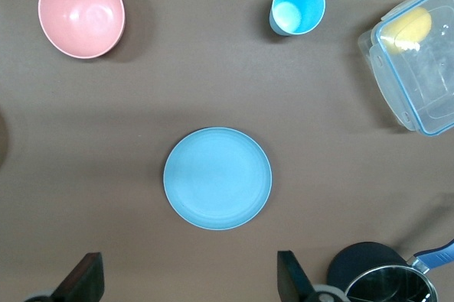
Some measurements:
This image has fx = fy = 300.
measured depth of the blue plate at (218, 173) (inches)	22.3
the blue plate at (218, 173) sideways distance from gripper (inches)	1.1 right
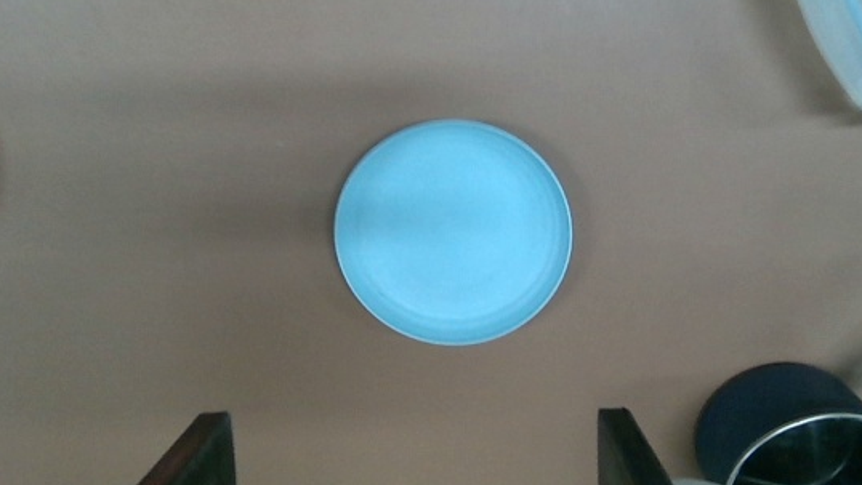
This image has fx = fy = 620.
measured depth of the blue plate at (452, 223) (inches)	21.4
the blue plate at (452, 223) sideways distance from gripper (inches)	0.3 right
